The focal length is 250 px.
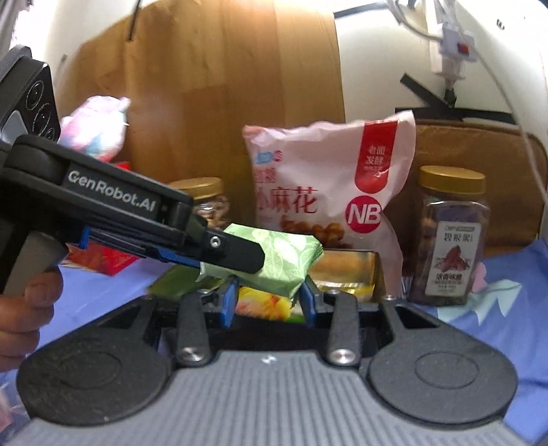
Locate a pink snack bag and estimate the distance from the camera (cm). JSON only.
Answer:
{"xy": [329, 192], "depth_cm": 29.3}

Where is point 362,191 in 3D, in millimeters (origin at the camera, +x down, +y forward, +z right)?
(-29, 278, 111)

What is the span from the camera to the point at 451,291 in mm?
244

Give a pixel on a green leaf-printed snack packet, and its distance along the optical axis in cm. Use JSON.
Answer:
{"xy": [288, 261], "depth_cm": 13.6}

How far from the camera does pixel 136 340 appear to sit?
57mm

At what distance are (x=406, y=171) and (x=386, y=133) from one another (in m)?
0.051

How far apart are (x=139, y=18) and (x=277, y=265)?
0.565 meters

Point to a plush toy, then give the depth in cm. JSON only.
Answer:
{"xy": [96, 127], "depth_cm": 34.9}

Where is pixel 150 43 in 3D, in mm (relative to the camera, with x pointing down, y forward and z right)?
(-337, 370, -226)

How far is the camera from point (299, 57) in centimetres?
32.0

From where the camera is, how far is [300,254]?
0.140 metres

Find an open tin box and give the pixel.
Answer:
(375, 271)

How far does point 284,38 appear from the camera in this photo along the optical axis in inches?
12.33

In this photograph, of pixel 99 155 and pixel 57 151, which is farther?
pixel 99 155

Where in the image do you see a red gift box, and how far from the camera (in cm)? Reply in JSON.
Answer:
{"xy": [103, 261], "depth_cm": 39.4}

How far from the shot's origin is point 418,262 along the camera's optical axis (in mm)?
267

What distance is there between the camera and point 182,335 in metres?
0.063

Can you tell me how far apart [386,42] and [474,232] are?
0.289m

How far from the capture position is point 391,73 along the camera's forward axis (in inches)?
11.54

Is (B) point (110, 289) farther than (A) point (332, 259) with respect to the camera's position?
Yes

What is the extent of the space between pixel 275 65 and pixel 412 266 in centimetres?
34.3

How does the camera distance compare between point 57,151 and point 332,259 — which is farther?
point 332,259
